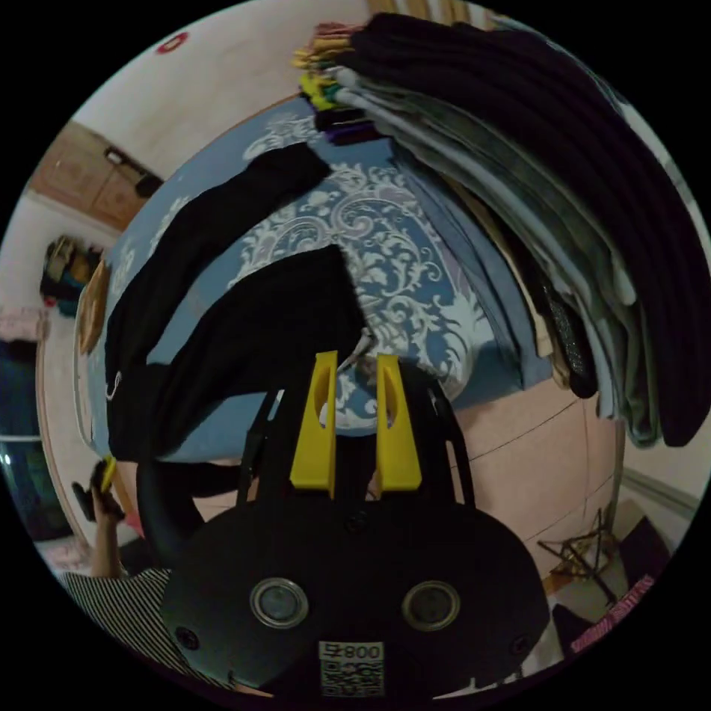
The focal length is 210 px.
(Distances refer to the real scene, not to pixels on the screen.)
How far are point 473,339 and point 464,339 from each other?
0.47 inches

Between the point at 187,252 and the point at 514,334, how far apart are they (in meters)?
0.545

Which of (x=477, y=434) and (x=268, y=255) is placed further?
(x=477, y=434)

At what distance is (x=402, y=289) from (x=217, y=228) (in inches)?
14.39

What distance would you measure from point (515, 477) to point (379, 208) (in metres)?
1.108

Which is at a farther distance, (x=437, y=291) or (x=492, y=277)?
(x=437, y=291)

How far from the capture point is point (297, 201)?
1.019 feet

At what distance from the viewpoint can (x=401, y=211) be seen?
10.76 inches

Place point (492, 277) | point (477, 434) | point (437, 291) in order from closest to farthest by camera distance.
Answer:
point (492, 277) < point (437, 291) < point (477, 434)

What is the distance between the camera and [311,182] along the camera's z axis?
301 millimetres

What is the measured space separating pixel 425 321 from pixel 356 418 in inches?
5.81

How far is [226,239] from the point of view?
324 mm

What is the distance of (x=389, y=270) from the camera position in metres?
0.267

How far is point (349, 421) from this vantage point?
256 mm

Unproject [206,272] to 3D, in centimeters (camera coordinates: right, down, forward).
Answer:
(-29.7, -16.8, 34.2)

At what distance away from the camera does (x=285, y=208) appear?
0.314 metres

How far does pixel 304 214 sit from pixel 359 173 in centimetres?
12.8

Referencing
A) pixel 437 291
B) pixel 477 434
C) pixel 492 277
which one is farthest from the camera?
pixel 477 434

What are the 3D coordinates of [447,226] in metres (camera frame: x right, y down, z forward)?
(0.114, -0.160, 0.221)

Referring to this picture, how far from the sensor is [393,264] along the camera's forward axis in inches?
10.51

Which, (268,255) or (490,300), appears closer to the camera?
(490,300)

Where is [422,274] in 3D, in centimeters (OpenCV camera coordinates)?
(8.7, -10.7, 25.8)

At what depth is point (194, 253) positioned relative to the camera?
1.035 feet
